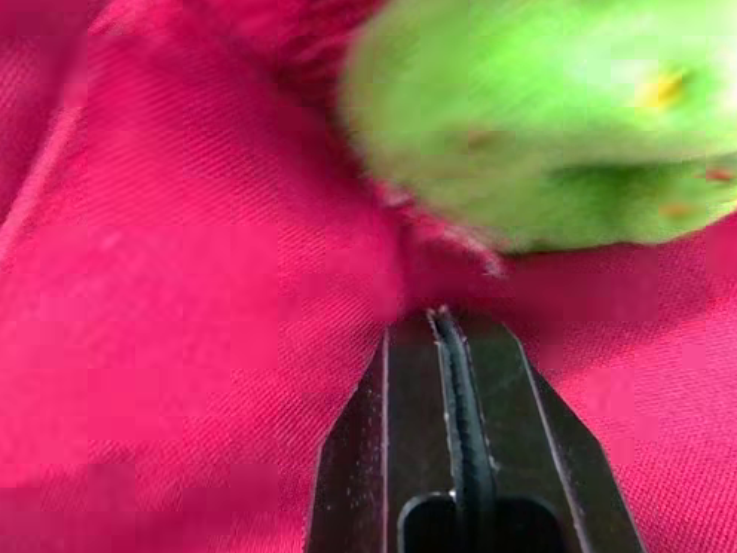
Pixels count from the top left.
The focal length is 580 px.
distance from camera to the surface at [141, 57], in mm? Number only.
79
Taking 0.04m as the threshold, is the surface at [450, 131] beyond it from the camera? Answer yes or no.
Yes.
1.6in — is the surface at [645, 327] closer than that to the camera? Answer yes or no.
No.
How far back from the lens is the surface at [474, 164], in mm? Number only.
69
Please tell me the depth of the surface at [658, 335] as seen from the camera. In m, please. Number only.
0.087
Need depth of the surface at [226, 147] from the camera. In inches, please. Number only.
3.3
